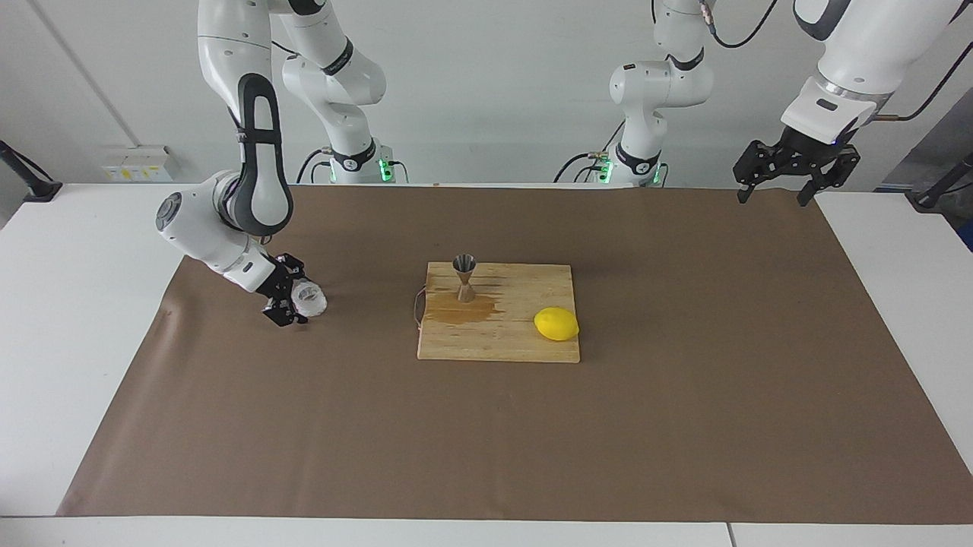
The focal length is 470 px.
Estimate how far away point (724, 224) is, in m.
1.176
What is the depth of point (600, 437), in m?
0.863
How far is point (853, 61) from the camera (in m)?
0.518
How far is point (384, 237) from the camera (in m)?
1.144
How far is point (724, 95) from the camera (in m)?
1.746
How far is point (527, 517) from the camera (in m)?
0.784
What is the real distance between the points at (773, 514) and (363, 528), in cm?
69.1
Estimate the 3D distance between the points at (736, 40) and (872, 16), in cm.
128.4
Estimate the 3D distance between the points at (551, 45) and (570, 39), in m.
0.065
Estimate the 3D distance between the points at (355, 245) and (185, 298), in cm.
37.9
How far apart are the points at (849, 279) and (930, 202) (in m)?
0.403
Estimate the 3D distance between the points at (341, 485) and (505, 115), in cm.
142.6
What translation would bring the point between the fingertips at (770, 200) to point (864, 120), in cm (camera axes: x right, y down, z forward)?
0.2, -6.7, -18.0
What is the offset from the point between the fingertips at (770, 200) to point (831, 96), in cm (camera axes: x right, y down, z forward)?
-4.0, -9.3, -18.4
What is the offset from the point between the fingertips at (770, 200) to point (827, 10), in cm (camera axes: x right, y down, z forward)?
-5.6, -18.6, -19.8
